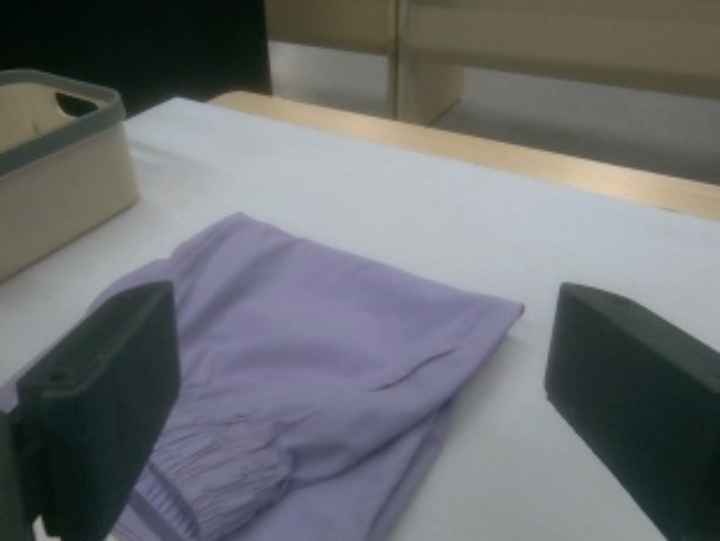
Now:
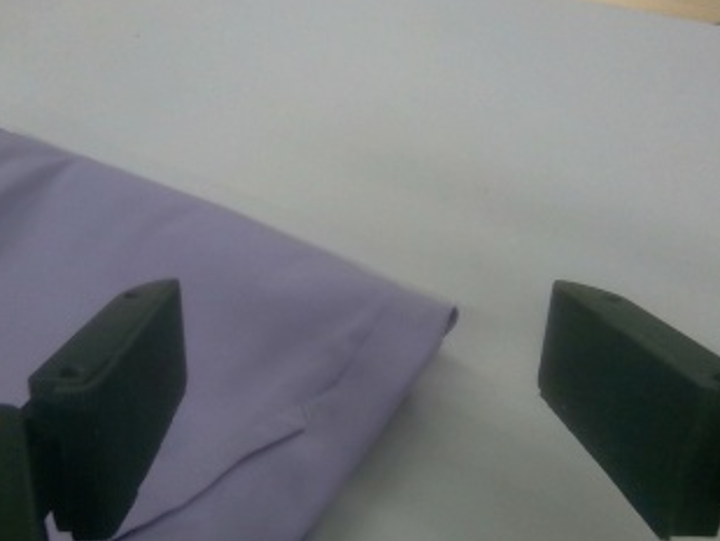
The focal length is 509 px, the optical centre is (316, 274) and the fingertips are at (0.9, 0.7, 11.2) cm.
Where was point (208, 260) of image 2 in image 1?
[379, 290]
